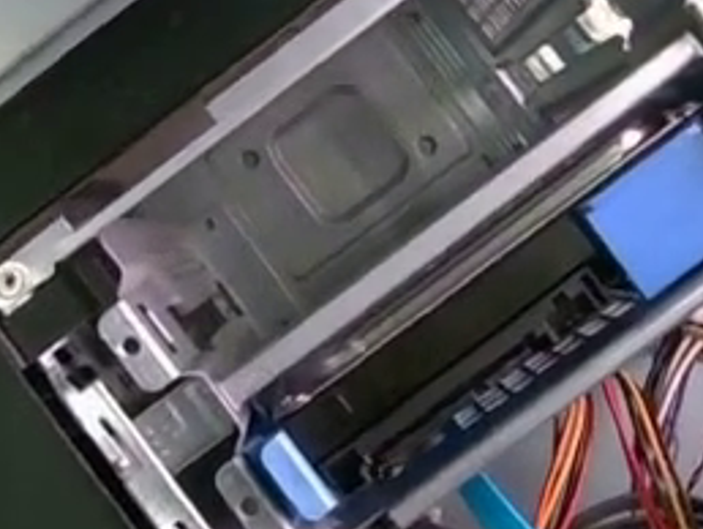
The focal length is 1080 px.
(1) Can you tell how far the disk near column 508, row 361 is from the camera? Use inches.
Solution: ~8.1 inches.
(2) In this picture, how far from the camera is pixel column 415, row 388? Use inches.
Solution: ~8.1 inches.
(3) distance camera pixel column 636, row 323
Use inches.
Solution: ~8.3 inches.
